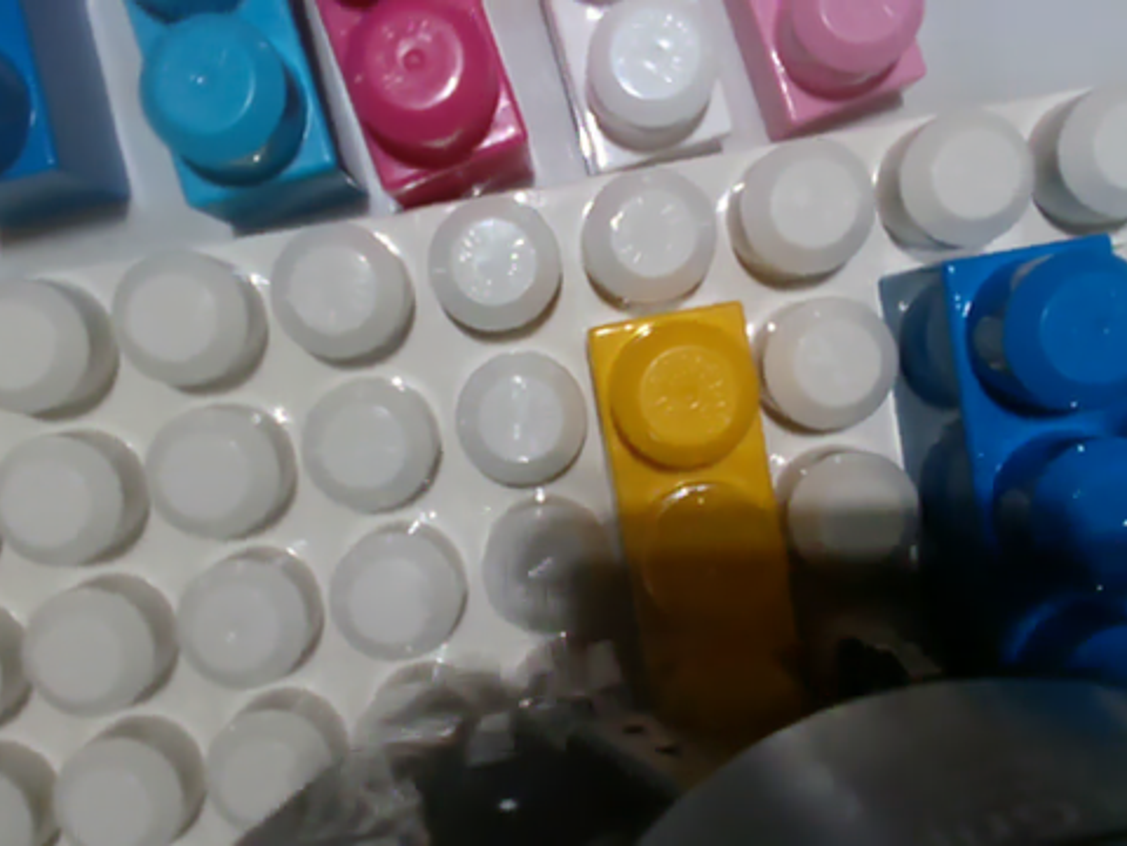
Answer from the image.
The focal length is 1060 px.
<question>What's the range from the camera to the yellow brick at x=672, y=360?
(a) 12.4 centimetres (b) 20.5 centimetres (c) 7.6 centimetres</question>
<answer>(b) 20.5 centimetres</answer>
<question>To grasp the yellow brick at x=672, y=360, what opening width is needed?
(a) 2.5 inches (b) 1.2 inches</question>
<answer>(b) 1.2 inches</answer>
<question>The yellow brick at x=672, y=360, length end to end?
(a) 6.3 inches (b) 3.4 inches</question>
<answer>(b) 3.4 inches</answer>
